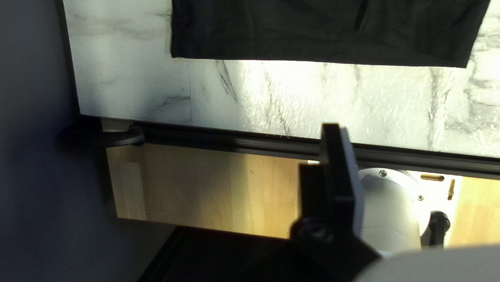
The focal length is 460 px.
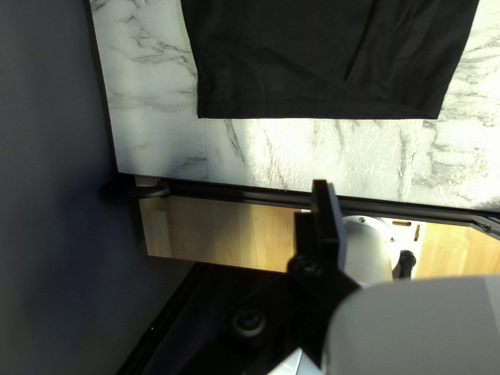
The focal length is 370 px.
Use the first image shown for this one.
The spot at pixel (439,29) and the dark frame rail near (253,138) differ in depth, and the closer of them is the spot at pixel (439,29).
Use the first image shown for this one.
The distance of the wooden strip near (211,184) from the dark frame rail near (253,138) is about 106 mm.
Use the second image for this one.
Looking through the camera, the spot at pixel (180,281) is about 955 mm away.
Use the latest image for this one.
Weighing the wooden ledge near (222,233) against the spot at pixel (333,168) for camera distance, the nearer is the spot at pixel (333,168).
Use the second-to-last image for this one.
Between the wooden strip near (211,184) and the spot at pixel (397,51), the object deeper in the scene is the wooden strip near (211,184).
